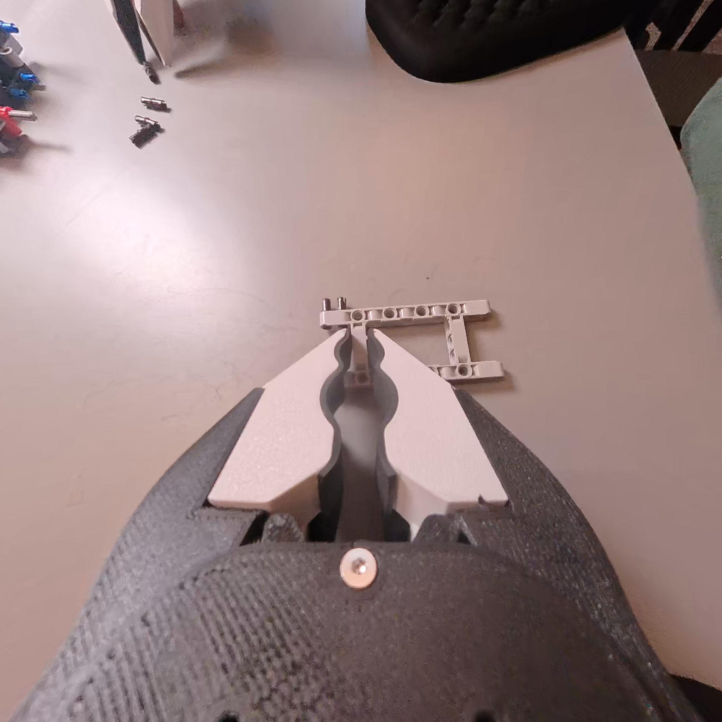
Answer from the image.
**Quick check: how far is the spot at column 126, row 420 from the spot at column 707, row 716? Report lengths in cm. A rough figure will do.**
25cm

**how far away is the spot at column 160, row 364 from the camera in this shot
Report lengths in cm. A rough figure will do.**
16cm

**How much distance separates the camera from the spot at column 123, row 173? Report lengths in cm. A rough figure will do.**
20cm

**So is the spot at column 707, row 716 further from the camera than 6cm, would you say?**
Yes

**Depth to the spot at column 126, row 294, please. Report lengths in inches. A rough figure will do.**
7in

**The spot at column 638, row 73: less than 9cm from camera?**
No

